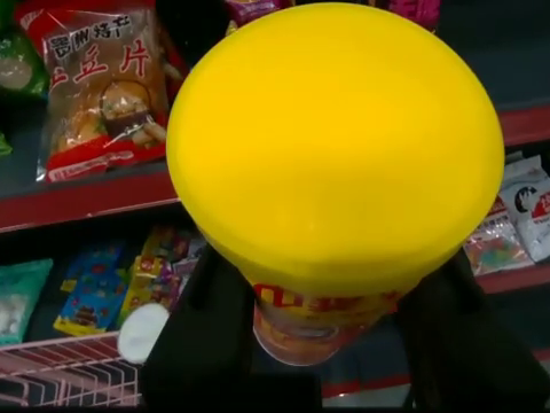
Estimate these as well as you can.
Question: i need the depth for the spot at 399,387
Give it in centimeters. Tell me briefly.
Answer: Roughly 101.2 centimetres from the viewpoint.

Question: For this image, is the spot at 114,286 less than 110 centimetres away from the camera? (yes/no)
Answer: yes

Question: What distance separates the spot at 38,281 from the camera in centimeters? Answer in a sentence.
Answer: It's roughly 87.8 centimetres from the lens.

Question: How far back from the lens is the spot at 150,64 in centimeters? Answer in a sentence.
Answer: It's roughly 47.8 centimetres from the lens.

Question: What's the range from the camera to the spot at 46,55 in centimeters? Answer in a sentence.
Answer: I'd say 49.9 centimetres.

